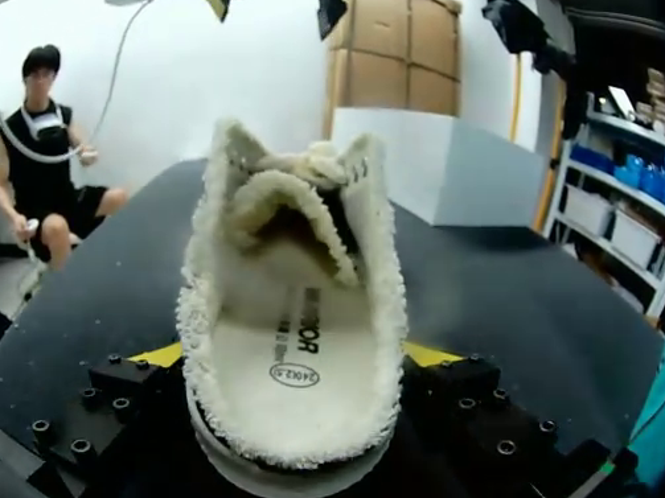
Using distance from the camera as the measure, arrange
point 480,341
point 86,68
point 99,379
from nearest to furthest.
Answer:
point 99,379 < point 480,341 < point 86,68

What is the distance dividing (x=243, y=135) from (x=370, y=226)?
7.7 cm

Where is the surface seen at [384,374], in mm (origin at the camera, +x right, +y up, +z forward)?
(16, -36, 75)

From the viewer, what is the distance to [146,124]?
1.15 meters

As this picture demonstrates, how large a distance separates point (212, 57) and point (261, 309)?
59.64 inches

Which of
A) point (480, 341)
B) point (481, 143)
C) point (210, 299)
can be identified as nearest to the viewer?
point (210, 299)

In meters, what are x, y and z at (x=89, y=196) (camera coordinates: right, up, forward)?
(-1.101, 0.244, 0.905)

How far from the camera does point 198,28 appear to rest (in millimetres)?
992

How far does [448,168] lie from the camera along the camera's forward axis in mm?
317

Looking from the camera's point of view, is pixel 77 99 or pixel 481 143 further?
pixel 77 99

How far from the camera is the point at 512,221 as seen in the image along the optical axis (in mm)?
423

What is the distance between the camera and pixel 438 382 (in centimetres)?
6.9

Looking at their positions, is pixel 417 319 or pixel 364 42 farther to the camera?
pixel 364 42

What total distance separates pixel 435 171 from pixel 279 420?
33.4 centimetres

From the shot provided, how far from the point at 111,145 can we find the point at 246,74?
33.82 inches

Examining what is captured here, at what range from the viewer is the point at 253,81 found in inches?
47.93

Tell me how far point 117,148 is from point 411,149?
5.133ft

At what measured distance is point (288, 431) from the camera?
62 mm

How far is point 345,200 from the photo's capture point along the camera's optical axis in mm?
173

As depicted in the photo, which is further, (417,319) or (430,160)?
(430,160)

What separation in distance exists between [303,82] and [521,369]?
4.984 ft

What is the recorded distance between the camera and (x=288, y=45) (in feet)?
3.86

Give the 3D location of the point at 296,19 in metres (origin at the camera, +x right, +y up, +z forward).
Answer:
(-0.142, 1.226, 1.115)
